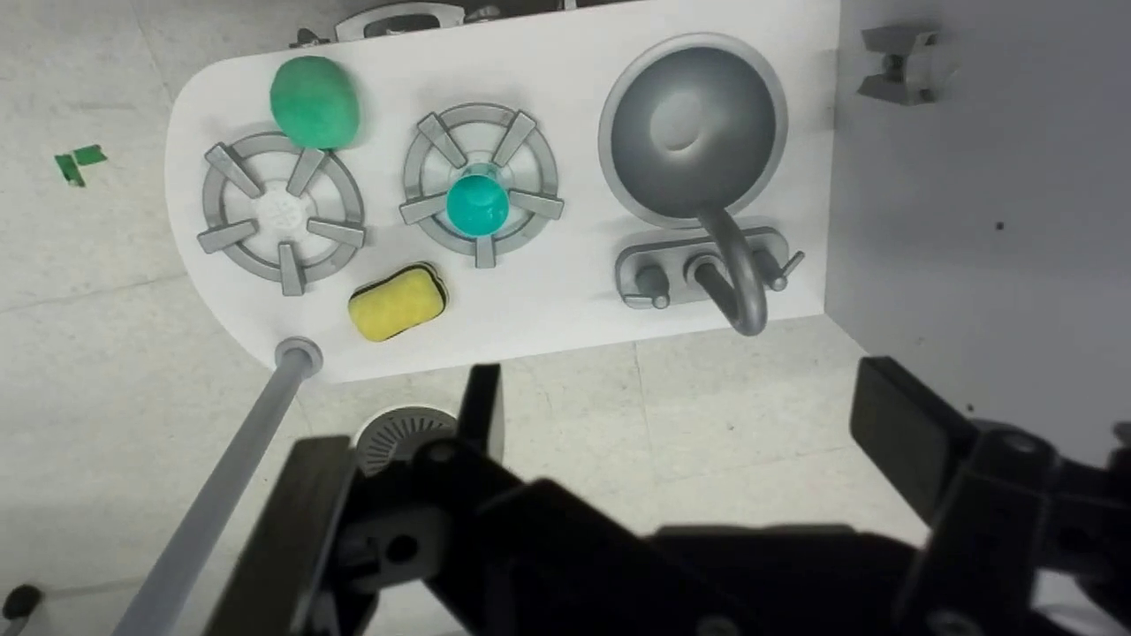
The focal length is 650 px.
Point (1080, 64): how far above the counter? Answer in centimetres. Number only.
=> 24.7
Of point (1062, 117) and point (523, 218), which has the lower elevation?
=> point (523, 218)
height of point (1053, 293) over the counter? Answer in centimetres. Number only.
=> 26.2
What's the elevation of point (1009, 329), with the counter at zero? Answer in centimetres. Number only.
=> 23.7
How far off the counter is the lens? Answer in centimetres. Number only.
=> 56.0
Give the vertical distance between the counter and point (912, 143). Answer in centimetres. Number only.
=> 12.3
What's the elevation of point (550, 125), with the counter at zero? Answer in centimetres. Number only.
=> 0.0
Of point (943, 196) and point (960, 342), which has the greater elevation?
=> point (960, 342)
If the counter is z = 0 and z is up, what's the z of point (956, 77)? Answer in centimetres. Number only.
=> 16.0
